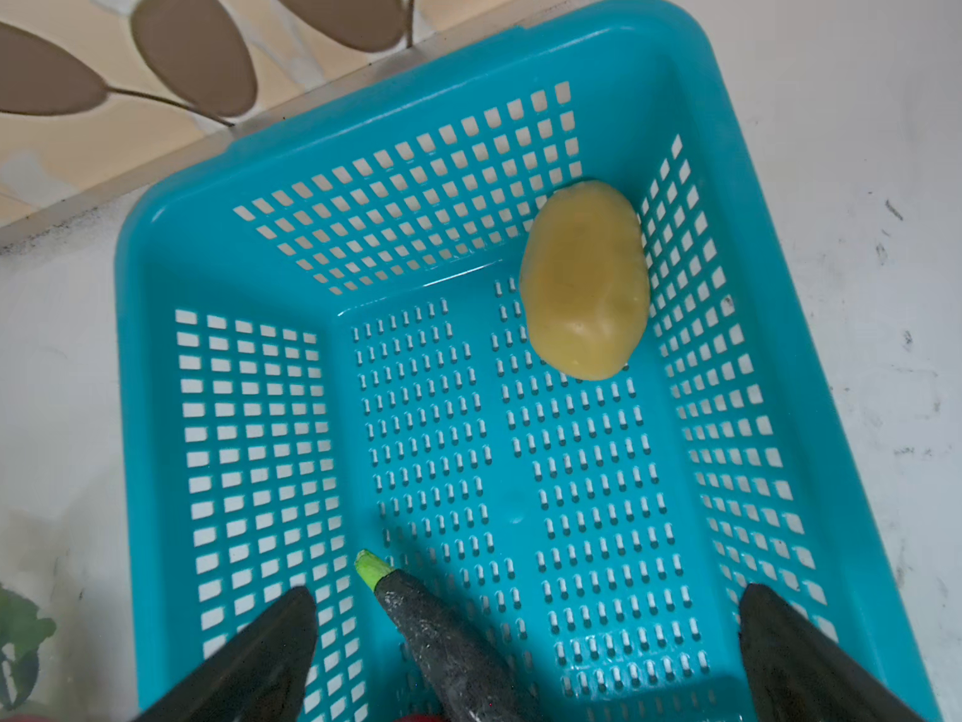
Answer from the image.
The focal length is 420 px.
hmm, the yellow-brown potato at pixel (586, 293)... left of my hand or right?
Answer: Right.
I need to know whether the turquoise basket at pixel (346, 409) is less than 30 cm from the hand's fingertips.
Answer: Yes.
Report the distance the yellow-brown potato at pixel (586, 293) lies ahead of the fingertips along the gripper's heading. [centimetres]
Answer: 13.5 cm.
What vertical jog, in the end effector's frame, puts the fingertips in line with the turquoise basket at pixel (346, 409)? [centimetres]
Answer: 5.7 cm down.
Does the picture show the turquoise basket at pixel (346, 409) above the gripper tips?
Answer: Yes.
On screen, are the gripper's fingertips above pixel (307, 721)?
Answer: Yes.
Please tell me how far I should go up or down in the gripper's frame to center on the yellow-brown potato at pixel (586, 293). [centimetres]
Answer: 2.6 cm up.
